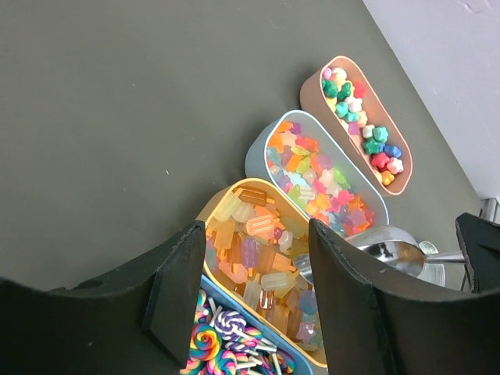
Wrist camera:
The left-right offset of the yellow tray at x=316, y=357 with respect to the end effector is 5.8 centimetres to the right.
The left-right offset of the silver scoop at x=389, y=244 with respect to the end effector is 11.5 centimetres to the right.
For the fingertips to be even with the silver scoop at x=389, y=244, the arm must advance 5.1 centimetres.
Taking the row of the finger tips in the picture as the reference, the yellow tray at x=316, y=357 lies below it.
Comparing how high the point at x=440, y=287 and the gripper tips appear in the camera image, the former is lower.
